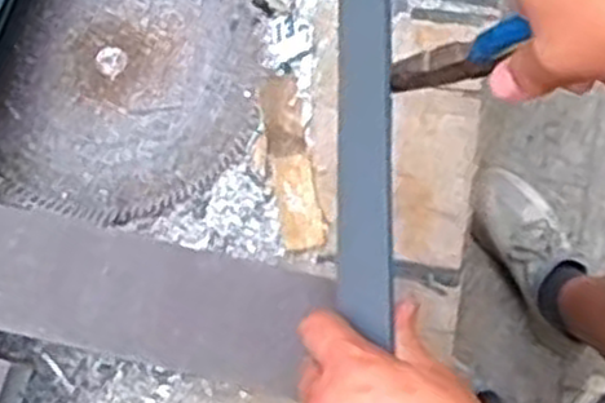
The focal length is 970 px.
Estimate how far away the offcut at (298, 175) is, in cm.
73.7
